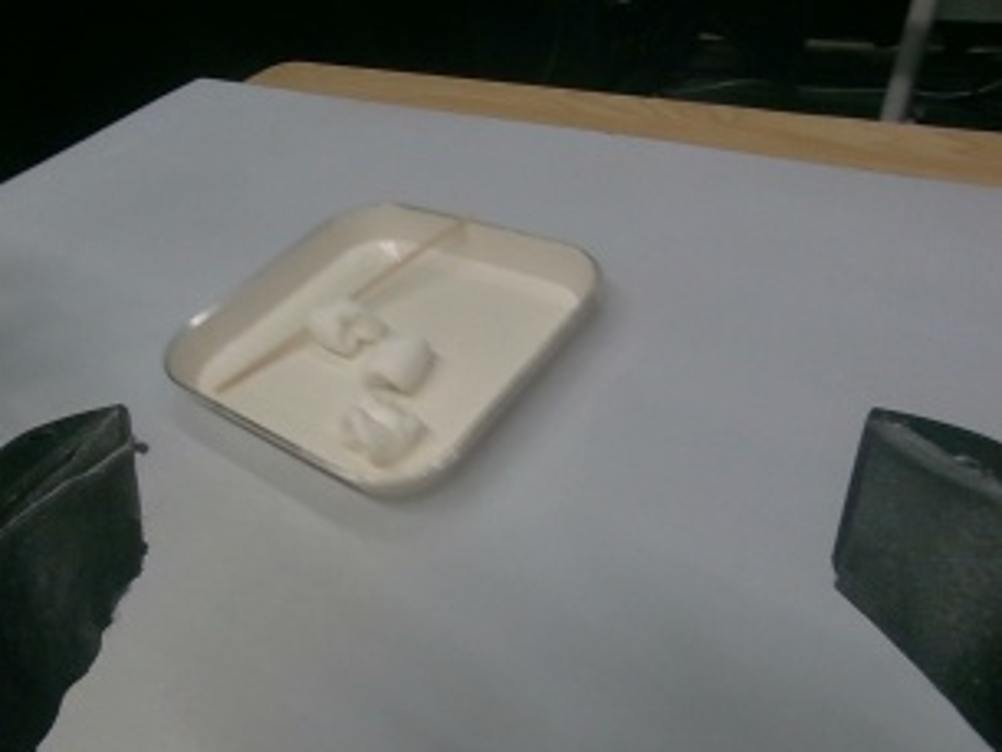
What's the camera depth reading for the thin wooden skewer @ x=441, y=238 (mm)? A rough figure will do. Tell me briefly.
354mm.
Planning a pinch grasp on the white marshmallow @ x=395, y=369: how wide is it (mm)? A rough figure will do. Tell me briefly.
27mm wide.
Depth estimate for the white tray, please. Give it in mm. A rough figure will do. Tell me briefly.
I'd estimate 332mm.
